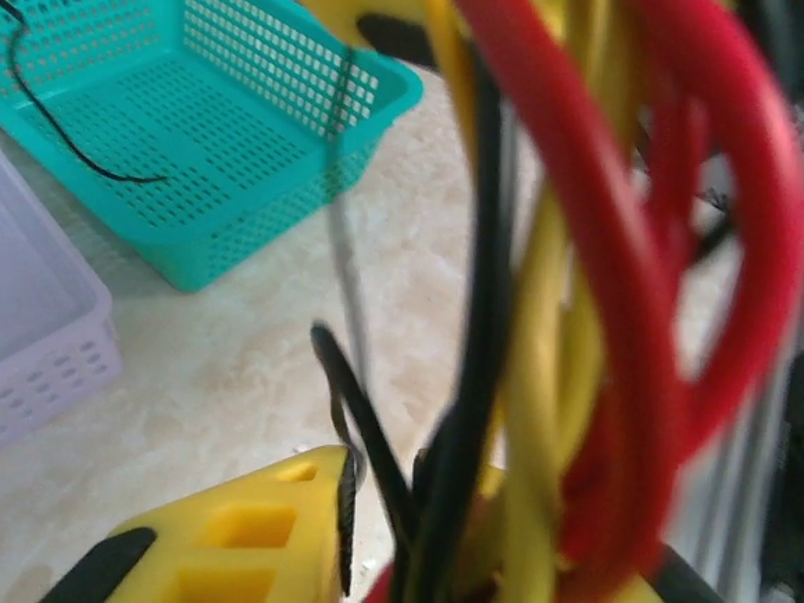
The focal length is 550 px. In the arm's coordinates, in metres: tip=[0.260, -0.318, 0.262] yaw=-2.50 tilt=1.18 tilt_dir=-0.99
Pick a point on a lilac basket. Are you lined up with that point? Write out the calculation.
Lilac basket: at (14, 384)
Where the gripper would land, going straight down: (384, 473)
Offset right in the image: about -0.165 m
Offset up in the image: about 0.103 m
Image right, in the arm's axes = (cos(yaw), sin(yaw)) = (cos(-2.50), sin(-2.50)) = (-0.801, -0.598)
Image up, in the arm's axes = (-sin(yaw), cos(yaw)) = (0.598, -0.801)
Move = offset right * image right + offset up * image up = -0.165 * (-0.801, -0.598) + 0.103 * (0.598, -0.801) = (0.194, 0.016) m
New position = tip + move = (0.260, -0.318) + (0.194, 0.016) = (0.454, -0.302) m
Distance to move = sqrt(0.194^2 + 0.016^2) = 0.195 m
Lined up (within 0.02 m)? 0.195 >= 0.02, so no
